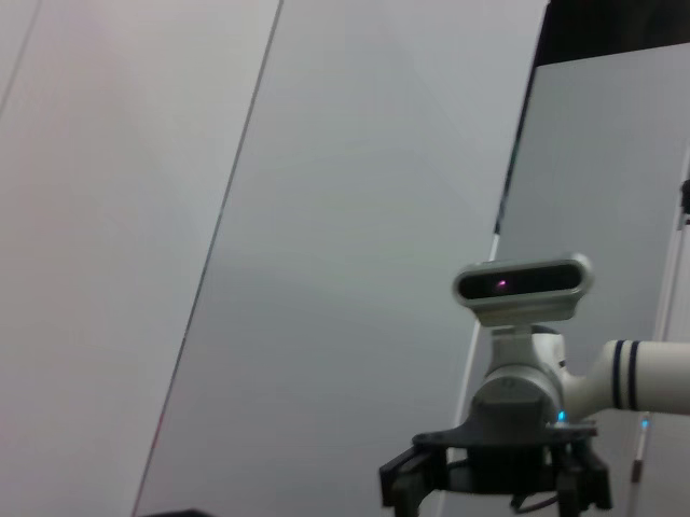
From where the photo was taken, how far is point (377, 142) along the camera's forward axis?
3.054 ft

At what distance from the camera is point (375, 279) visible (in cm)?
89.3

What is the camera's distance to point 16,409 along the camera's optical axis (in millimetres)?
658

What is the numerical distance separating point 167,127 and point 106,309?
231 mm

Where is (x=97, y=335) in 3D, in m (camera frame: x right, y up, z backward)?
(-0.275, -0.084, -0.756)

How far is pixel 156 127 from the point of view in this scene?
78.6 centimetres

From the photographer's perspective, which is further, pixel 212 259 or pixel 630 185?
pixel 630 185

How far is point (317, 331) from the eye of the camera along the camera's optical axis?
35.19 inches

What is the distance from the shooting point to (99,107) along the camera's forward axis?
0.70 m

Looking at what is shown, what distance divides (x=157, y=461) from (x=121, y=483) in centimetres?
6.4

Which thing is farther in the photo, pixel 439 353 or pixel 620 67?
pixel 620 67

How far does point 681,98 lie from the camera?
4.413 ft

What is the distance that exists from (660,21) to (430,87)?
11.246ft

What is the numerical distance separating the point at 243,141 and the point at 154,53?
22.4cm

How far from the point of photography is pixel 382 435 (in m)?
0.85

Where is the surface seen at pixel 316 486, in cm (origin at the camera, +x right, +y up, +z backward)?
(-2.8, -29.1, -85.4)

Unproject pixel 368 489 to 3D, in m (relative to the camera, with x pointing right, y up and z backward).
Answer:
(0.039, -0.290, -0.841)

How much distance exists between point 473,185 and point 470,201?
2.3cm

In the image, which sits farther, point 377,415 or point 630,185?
point 630,185

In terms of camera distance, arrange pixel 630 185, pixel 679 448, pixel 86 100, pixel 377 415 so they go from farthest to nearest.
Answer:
pixel 630 185 → pixel 679 448 → pixel 377 415 → pixel 86 100

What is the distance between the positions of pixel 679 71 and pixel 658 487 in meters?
0.83

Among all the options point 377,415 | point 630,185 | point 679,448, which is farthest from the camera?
point 630,185

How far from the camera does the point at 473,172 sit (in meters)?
0.90
